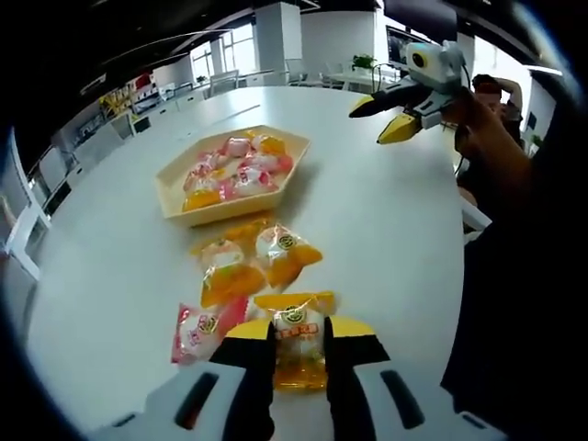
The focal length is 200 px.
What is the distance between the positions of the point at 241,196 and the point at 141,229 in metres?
0.150

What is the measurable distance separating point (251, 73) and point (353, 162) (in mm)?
3165

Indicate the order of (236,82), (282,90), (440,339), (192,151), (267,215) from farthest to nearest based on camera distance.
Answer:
(236,82) > (282,90) > (192,151) > (267,215) > (440,339)

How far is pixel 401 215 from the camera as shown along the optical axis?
0.612 ft

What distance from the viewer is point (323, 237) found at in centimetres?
17.2

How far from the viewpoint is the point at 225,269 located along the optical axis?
13.0cm

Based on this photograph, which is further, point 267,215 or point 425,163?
point 425,163

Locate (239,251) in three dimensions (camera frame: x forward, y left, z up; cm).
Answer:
(14.4, 4.7, -2.1)

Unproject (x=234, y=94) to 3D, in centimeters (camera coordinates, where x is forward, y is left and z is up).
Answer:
(83.8, 35.5, 70.8)

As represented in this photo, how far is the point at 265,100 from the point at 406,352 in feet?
2.528

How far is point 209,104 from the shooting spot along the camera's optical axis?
720mm

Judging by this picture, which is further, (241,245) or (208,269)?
(241,245)

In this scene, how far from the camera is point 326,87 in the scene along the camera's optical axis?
243.3 cm

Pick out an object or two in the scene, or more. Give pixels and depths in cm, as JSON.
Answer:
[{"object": "pink-wrapped marshmallow", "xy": [197, 330], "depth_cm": 9.5}, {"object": "white table", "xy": [386, 220], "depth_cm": 18.2}, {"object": "bowl", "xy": [175, 204], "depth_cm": 20.1}, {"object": "orange-wrapped marshmallow", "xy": [297, 336], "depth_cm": 9.2}]

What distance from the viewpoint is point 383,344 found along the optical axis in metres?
0.106

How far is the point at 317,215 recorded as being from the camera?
0.191 m

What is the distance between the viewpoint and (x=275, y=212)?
195 millimetres

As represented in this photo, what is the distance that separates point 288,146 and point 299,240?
6.20 inches
